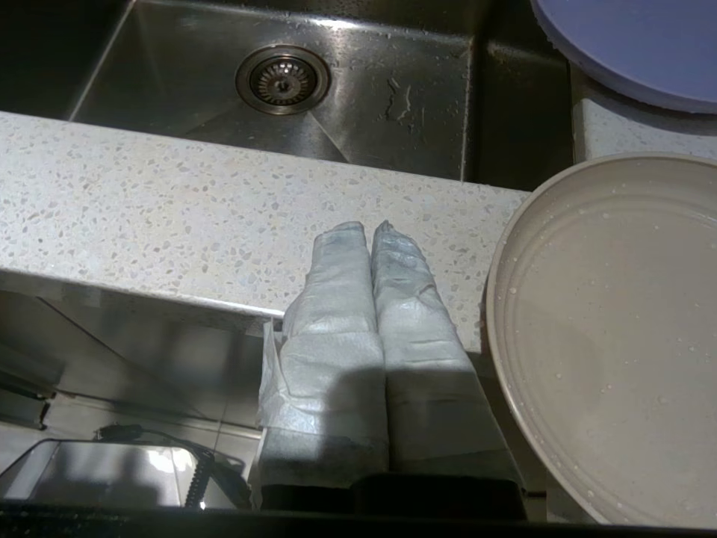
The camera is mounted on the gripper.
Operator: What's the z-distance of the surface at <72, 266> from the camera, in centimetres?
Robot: about 24.5 centimetres
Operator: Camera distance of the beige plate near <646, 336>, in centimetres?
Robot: about 26.3 centimetres
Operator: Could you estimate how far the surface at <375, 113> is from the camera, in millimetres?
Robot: about 596 millimetres
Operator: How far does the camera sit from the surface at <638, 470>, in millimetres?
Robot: about 233 millimetres
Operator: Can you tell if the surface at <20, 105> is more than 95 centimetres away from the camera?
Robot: no
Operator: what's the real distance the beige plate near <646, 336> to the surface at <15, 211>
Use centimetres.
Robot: about 35.0 centimetres
